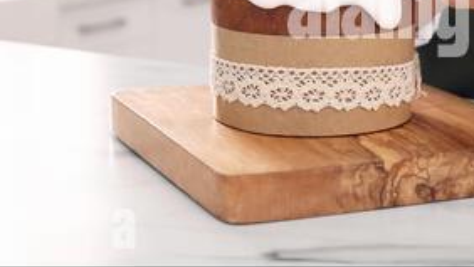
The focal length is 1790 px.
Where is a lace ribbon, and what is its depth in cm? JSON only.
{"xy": [316, 86], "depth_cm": 138.0}
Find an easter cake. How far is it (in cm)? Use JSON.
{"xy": [313, 24], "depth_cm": 137.7}
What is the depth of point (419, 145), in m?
1.369
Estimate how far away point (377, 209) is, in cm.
131.8
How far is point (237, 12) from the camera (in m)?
1.399
